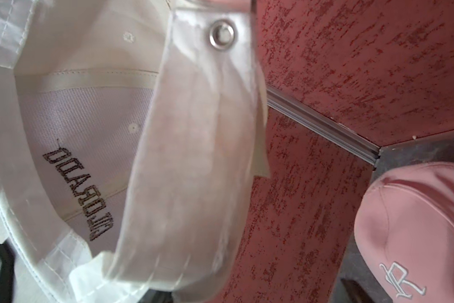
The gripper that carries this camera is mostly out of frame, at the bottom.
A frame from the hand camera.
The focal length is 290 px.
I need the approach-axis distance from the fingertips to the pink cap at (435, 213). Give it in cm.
18.6 centimetres
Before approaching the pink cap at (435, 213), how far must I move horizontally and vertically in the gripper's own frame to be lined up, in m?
right by 0.203 metres; down by 0.127 metres
